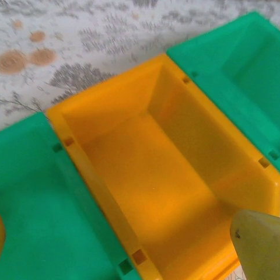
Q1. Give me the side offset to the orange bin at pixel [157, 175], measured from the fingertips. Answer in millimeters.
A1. Right: 44mm

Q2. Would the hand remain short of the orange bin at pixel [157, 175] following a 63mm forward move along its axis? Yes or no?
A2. Yes

